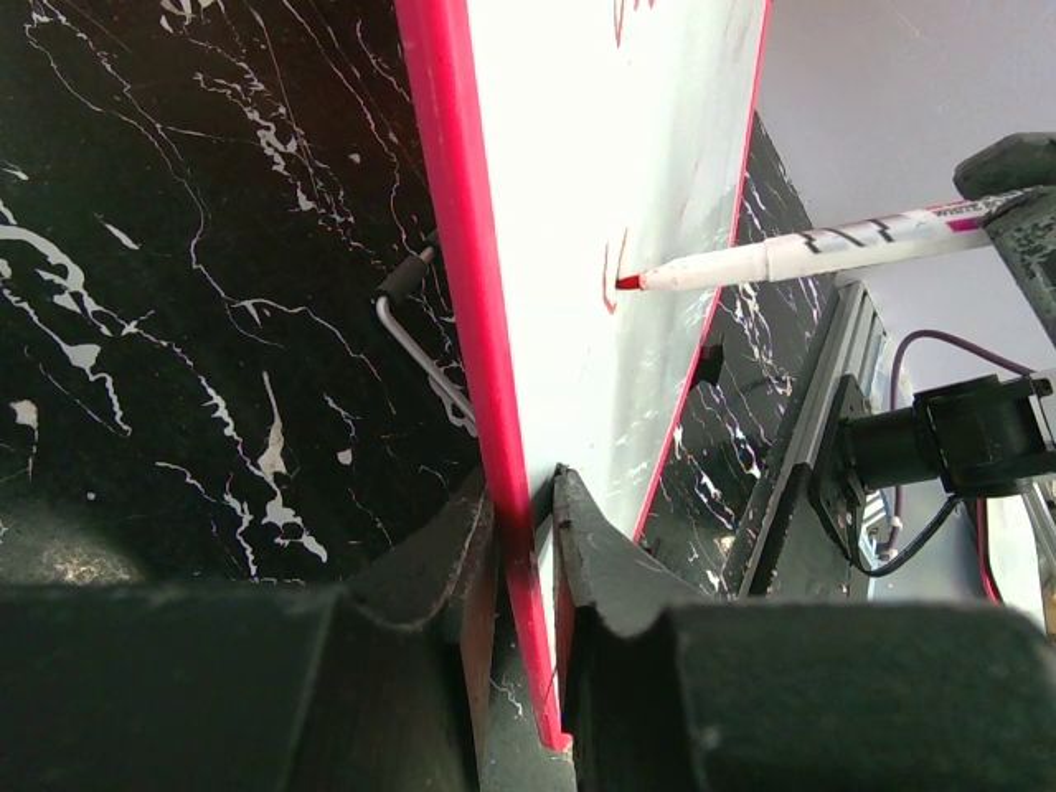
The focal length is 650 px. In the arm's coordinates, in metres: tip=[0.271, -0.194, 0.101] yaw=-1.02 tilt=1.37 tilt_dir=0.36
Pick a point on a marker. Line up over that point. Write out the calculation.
Marker: at (941, 230)
Spot straight below the gripper: (328, 545)
Gap right in the picture ≈ 0.038 m
Gap up in the picture ≈ 0.044 m
Picture right, in the arm's axes = (cos(yaw), sin(yaw)) = (cos(-1.02), sin(-1.02)) = (0.523, -0.852)
Picture up, in the arm's axes = (-sin(yaw), cos(yaw)) = (0.852, 0.523)
Move = gap right · picture right + gap up · picture up = 0.038 · (0.523, -0.852) + 0.044 · (0.852, 0.523) = (0.057, -0.009) m
New position = tip + move = (0.271, -0.194) + (0.057, -0.009) = (0.328, -0.203) m
Length of the move = √(0.057² + (-0.009)²) = 0.058 m
Lined up to begin with (within 0.02 m)? 0.058 ≥ 0.02, so no
